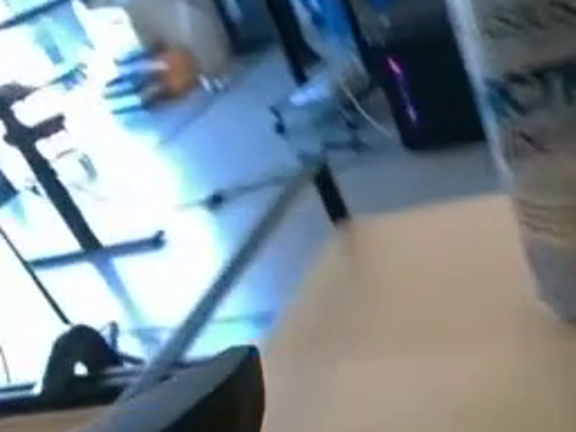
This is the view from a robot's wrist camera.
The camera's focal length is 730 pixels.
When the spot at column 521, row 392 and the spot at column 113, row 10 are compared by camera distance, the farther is the spot at column 113, row 10.
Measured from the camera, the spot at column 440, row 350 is 23.7 centimeters away.
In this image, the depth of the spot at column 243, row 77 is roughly 529.6 centimeters.
